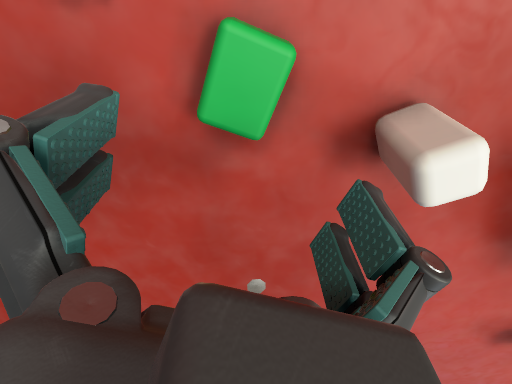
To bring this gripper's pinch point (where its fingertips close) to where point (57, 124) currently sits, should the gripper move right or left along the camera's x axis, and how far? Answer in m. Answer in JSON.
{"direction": "left", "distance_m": 0.046}

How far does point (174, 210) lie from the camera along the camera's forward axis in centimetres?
31.7

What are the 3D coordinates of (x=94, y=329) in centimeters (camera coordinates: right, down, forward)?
(-2.4, 2.1, 4.1)

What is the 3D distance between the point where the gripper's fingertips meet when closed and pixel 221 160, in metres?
0.147

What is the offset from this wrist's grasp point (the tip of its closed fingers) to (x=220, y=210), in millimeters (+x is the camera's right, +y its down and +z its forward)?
(-30, 26, 181)

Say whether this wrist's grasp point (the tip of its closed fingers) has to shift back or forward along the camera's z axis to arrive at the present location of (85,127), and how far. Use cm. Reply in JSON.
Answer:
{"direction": "back", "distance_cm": 4.5}

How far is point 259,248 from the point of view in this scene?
0.355m

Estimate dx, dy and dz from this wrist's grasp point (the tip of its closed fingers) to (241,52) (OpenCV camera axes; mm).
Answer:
(1, -95, 58)

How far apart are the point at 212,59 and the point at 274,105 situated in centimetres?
5.8

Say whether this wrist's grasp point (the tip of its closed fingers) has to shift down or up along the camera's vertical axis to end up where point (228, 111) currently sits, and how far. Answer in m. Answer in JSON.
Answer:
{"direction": "up", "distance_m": 0.060}

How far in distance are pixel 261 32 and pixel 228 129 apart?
0.247 ft

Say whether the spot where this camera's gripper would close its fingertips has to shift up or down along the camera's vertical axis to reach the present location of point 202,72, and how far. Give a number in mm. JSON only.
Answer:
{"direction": "up", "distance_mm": 96}

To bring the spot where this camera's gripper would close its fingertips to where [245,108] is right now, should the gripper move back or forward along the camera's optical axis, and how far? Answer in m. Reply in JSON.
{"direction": "forward", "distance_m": 0.081}

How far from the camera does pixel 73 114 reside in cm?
8.5

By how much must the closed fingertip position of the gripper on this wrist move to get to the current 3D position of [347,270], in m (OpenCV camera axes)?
(0.053, 0.041, -0.011)

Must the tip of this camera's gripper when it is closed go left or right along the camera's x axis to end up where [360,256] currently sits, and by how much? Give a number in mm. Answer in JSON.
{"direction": "right", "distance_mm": 56}

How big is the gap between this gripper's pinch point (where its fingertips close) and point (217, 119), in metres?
0.104

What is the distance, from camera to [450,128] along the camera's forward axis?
192 millimetres

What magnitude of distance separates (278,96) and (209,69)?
2.21 inches

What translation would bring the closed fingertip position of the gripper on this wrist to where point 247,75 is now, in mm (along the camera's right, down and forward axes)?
(5, -82, 67)
